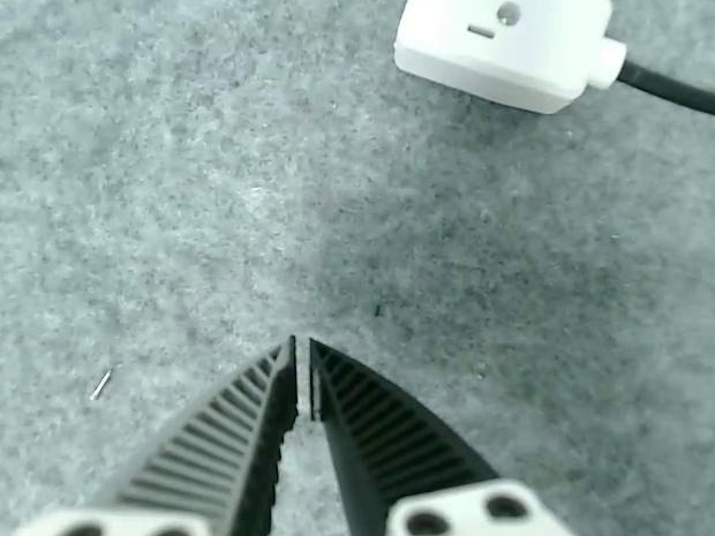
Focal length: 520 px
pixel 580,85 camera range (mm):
134
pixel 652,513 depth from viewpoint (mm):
148
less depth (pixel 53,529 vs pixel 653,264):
pixel 53,529
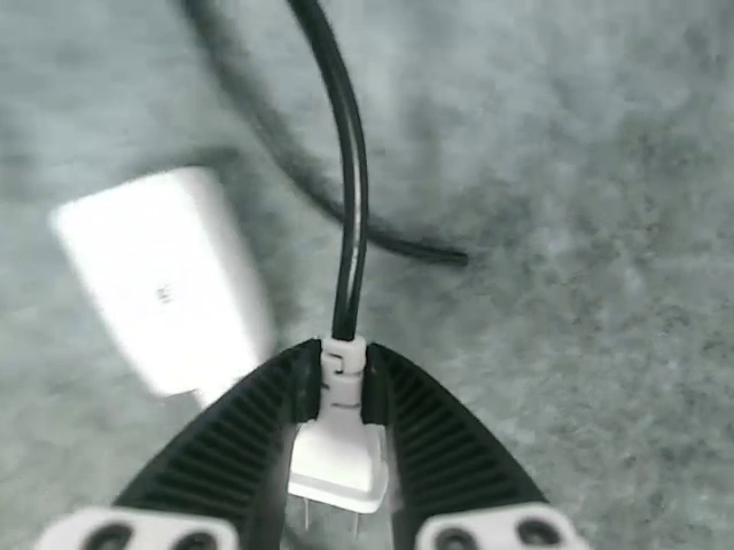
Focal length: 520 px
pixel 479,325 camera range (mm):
143
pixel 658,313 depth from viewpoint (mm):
142
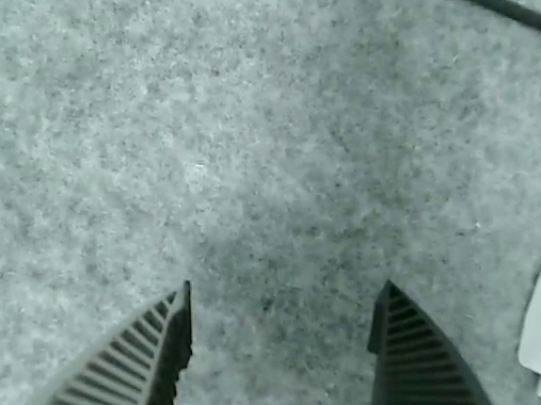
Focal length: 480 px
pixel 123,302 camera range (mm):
147
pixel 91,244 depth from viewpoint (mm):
147
